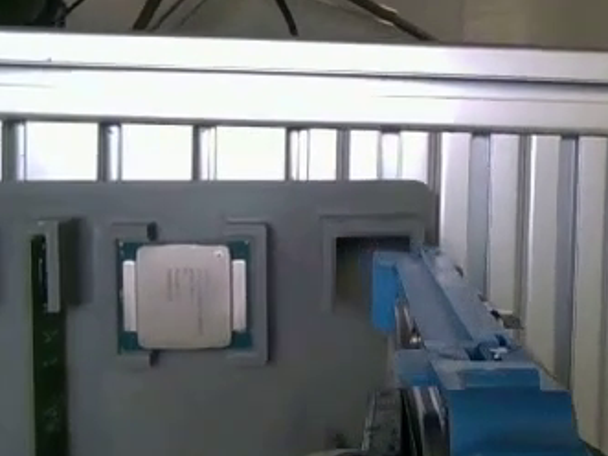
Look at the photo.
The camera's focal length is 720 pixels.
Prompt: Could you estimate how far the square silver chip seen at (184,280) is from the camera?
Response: It's roughly 28.7cm from the lens.

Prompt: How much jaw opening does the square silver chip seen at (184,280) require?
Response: Best guess: 3.7cm.

